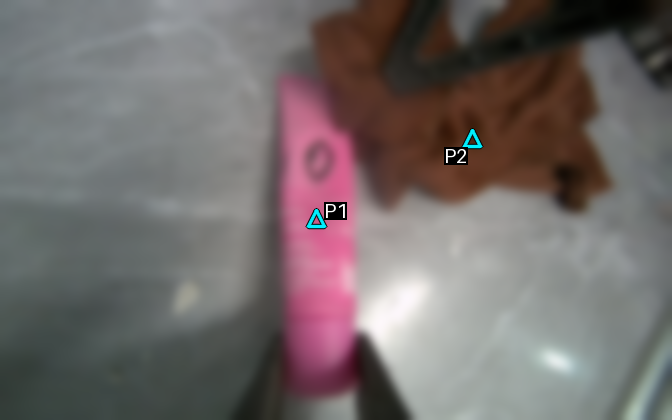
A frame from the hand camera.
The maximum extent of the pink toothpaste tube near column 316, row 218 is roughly 0.13 m.
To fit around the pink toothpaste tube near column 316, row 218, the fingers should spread 0.03 m.
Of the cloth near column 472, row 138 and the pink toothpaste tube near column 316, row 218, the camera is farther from the cloth.
